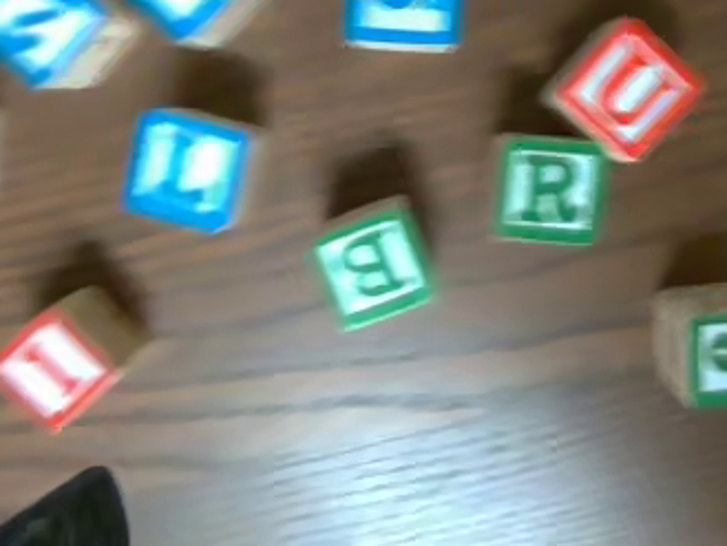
If horizontal pixel positions are counted from the image's left edge, is the green-framed block seen at x=555, y=169's value larger or smaller than the gripper's? Answer in JSON. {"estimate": "larger"}
Would pushing the red-faced block seen at x=74, y=348 to the left, as seen from the camera, move it toward the red-edged block seen at x=624, y=91? Answer in JSON. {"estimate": "no"}
Taking horizontal pixel position as a number rising toward the right, does the red-faced block seen at x=74, y=348 score lower than the green-framed block seen at x=555, y=169? Answer in JSON. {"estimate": "yes"}
If the gripper closed right now aiming at the red-edged block seen at x=624, y=91, on which side of the red-edged block seen at x=624, y=91, from the camera's view, would the gripper close, right or left? Answer in JSON. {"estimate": "left"}
